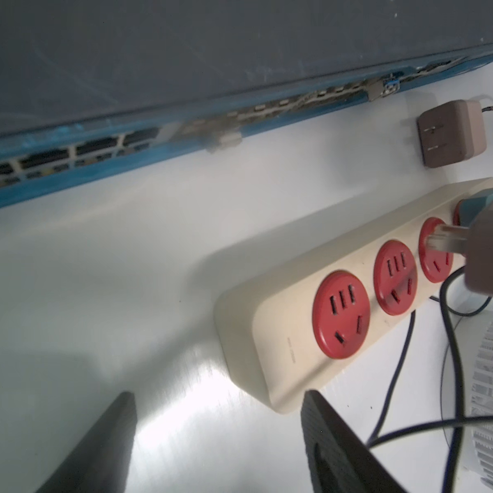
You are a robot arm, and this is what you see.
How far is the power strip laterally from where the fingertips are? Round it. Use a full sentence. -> The lateral move that lines the hand up with the power strip is 0.03 m right.
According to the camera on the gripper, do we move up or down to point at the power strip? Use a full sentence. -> To line up on the power strip, the camera view shows the gripper should go up.
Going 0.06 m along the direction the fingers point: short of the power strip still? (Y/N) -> N
